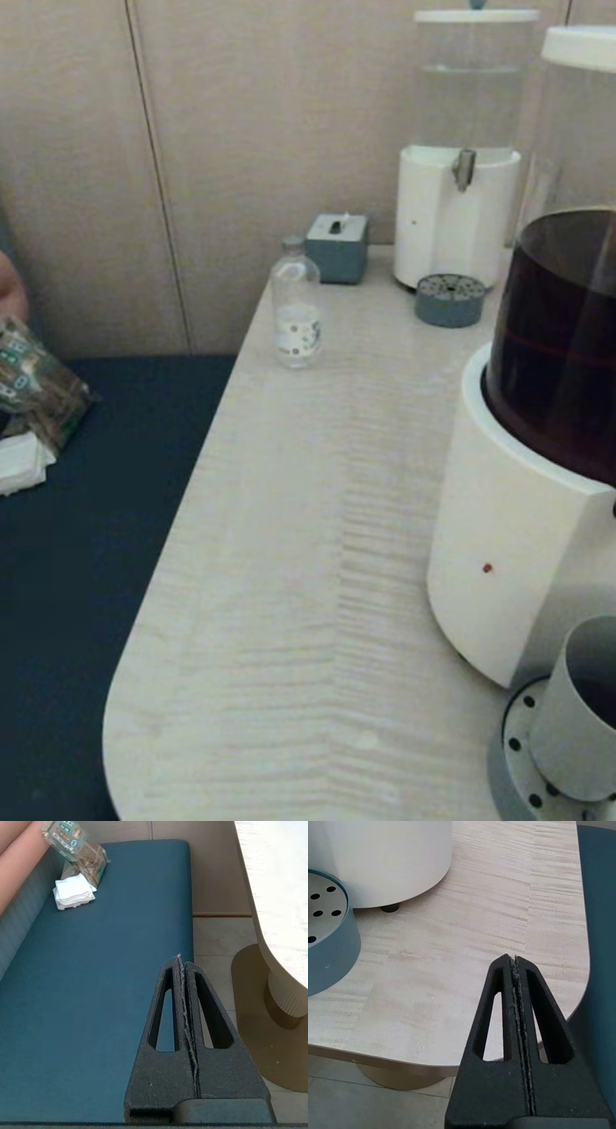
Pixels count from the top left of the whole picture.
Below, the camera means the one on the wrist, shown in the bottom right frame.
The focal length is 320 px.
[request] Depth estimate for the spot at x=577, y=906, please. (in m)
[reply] 0.358
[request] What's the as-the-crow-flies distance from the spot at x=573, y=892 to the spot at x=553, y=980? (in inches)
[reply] 5.8
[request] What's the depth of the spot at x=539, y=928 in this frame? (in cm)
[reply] 33.3
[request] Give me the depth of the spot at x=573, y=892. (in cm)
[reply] 37.6
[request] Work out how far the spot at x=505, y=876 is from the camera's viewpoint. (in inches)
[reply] 15.5
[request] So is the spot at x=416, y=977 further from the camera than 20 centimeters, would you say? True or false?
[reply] True.
